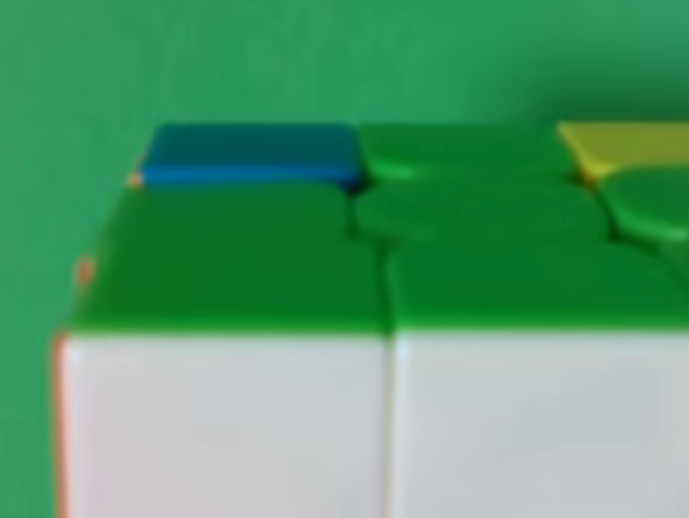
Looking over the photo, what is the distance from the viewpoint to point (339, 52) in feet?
0.67

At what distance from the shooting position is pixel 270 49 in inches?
8.06

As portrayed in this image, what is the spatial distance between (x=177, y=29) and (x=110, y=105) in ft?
0.05

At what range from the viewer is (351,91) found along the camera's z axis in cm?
20.4

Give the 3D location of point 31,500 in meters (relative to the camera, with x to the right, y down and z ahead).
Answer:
(-0.048, 0.037, 0.218)

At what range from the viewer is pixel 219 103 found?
0.677ft

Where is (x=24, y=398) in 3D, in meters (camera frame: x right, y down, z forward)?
(-0.048, 0.021, 0.216)

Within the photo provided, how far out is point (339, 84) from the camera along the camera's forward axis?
0.671ft

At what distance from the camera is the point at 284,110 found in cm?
20.6

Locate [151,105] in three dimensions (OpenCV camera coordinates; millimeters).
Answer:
(-28, -22, 207)

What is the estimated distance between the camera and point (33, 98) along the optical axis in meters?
0.21

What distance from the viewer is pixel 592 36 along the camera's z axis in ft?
0.66

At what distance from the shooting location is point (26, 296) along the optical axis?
0.21 metres
